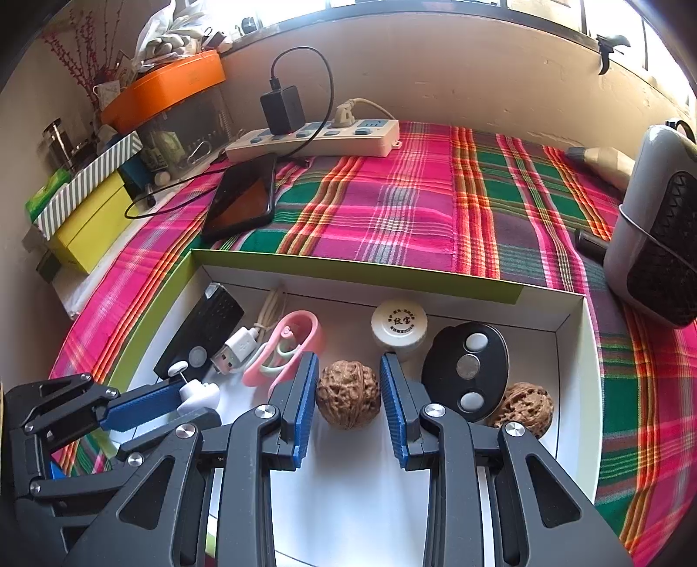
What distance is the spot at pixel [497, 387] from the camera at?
about 3.6 inches
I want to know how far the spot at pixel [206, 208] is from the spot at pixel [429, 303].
about 10.8 inches
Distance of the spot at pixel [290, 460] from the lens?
about 2.5 inches
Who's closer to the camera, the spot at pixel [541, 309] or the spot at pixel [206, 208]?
the spot at pixel [541, 309]
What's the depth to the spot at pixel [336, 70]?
about 13.2 inches
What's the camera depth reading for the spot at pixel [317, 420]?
about 4.6 inches
